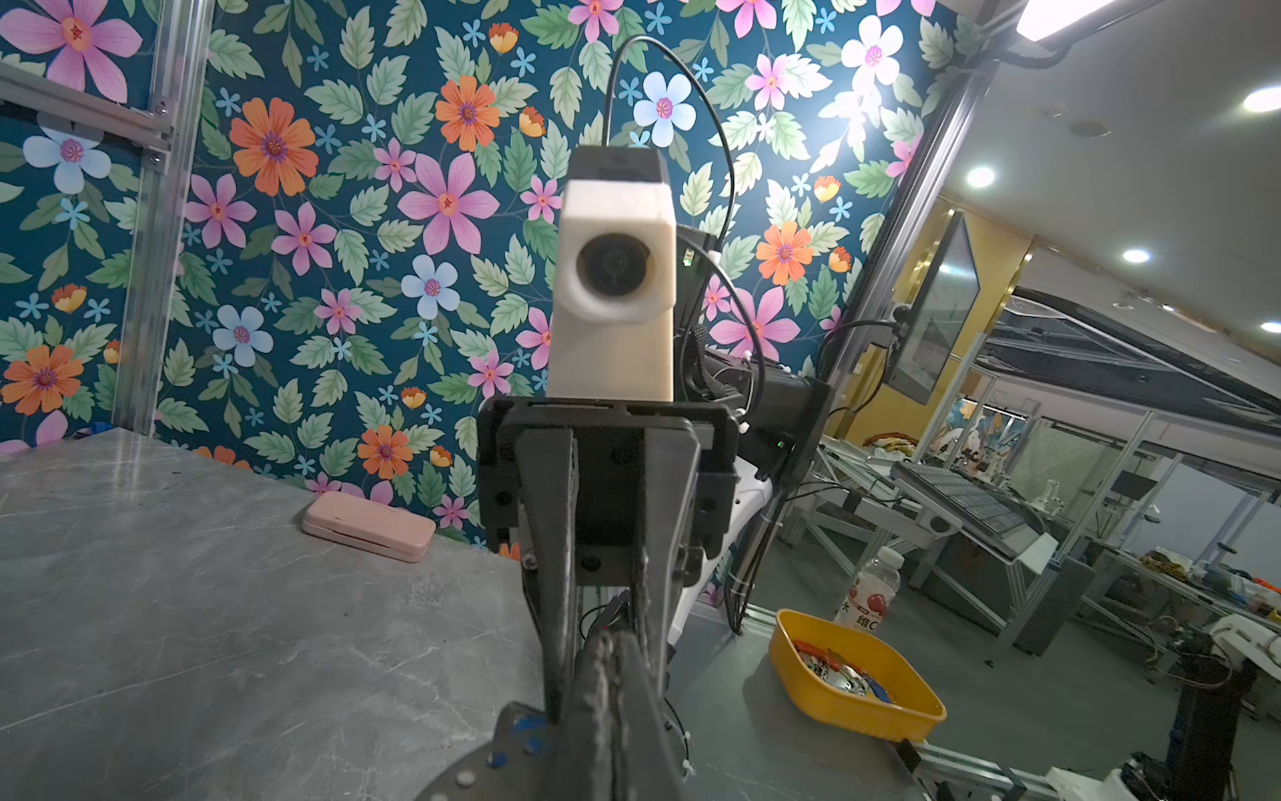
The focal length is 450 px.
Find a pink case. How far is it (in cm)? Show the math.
Position in the image: (344, 518)
Edge pixels: (362, 548), (375, 502)
Span in the image = sqrt((375 - 362)^2 + (548 - 502)^2) = 48 px
True span: about 6.5 cm
Depth = focal length * true span / span in the image = 450 * 6.5 / 48 = 60.9 cm
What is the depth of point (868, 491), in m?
0.790
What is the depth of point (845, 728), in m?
0.650
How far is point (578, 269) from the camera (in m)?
0.131
